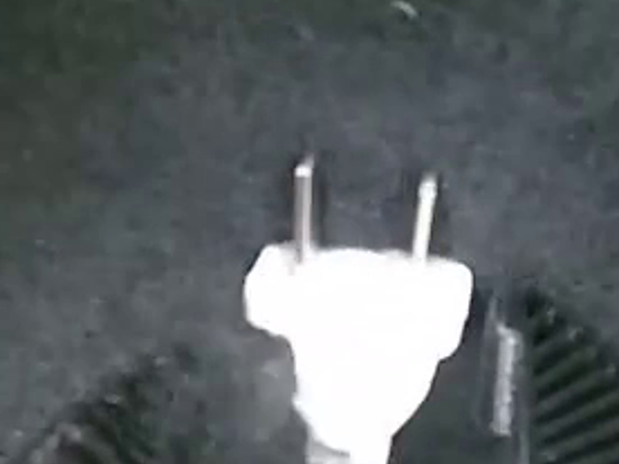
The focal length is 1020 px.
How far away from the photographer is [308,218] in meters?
0.113

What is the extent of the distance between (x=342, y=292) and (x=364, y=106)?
2.1cm

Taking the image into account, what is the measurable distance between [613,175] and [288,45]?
0.037 meters

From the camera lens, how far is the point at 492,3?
9.8 centimetres

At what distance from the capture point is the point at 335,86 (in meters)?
0.105

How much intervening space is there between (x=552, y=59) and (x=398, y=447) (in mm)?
55

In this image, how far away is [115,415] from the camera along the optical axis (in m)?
0.106

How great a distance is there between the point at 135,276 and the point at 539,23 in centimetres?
5.4

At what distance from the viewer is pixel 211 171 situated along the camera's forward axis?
11.2cm

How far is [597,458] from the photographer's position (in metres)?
0.098

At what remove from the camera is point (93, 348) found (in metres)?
0.126

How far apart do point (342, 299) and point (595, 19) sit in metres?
0.040

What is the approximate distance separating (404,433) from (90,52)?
0.061m

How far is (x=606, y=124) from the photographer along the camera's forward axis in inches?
4.07

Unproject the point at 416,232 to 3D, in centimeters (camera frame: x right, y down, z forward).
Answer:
(1.2, 0.0, 11.3)

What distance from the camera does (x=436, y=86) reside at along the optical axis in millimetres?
103

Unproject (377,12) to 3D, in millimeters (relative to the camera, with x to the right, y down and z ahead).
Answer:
(7, -22, 100)

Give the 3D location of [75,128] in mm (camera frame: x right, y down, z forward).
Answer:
(-25, -11, 111)
